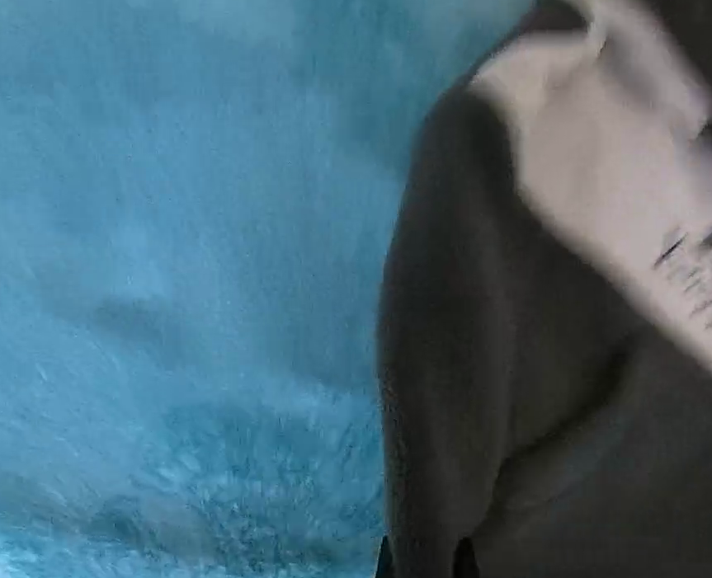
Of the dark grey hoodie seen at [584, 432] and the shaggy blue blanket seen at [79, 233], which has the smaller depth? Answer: The shaggy blue blanket
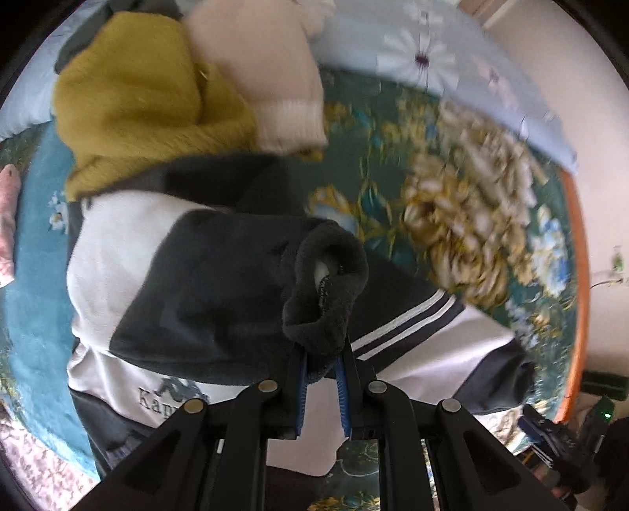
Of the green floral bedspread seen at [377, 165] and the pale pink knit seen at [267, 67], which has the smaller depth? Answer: The pale pink knit
